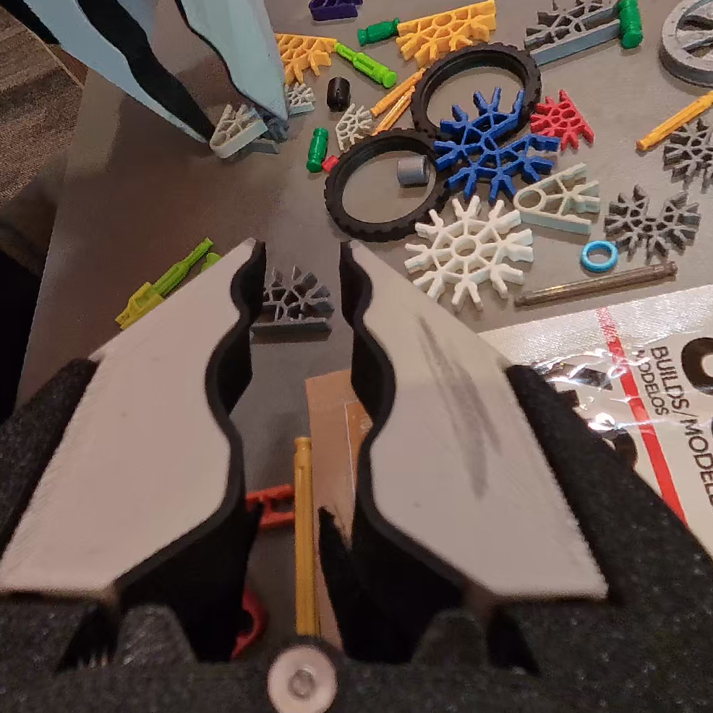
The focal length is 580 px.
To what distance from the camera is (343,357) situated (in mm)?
185

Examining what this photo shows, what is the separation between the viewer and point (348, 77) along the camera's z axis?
232 mm

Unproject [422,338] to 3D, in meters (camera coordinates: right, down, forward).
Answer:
(0.011, -0.004, 0.102)

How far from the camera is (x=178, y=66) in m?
0.274

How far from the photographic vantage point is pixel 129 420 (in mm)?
82

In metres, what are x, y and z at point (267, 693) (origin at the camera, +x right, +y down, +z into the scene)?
(-0.008, 0.029, 0.053)

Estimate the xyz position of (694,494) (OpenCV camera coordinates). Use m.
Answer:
(0.072, 0.029, 0.134)

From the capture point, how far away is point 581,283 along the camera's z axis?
16.7cm

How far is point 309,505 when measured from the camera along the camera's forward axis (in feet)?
0.536

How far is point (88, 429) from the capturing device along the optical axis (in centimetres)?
8.0

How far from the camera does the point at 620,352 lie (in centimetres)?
15.0

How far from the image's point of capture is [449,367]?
97 millimetres
